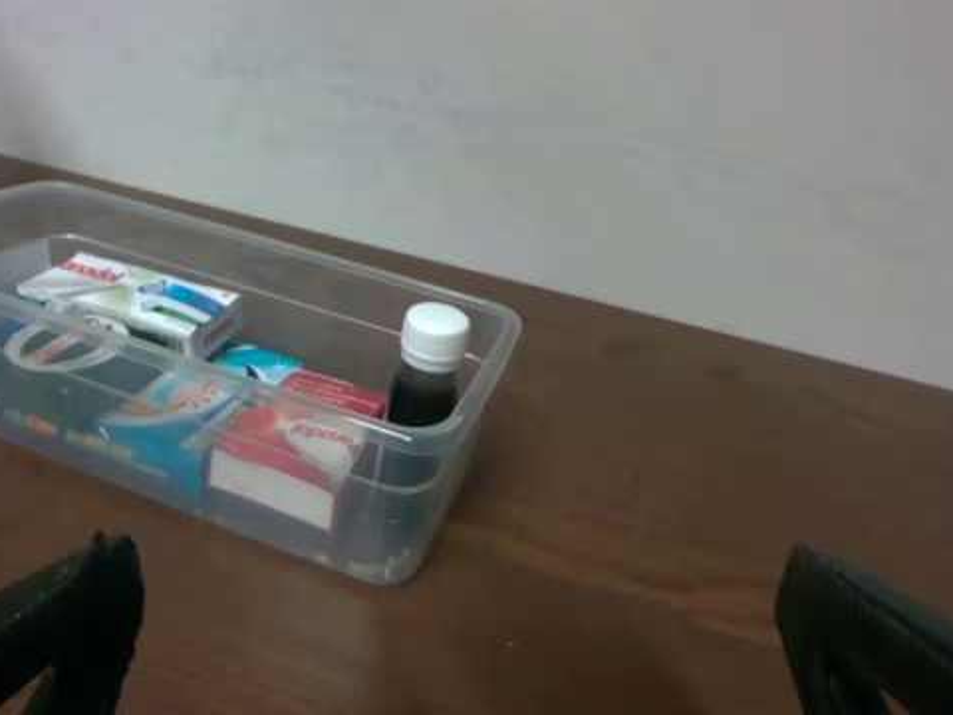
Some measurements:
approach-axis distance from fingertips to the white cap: 0.19m
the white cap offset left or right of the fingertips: left 0.01m
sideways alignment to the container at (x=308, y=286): left 0.09m
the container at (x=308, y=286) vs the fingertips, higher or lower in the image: higher
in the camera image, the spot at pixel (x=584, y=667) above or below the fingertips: below
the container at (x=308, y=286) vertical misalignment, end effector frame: down 0.05m
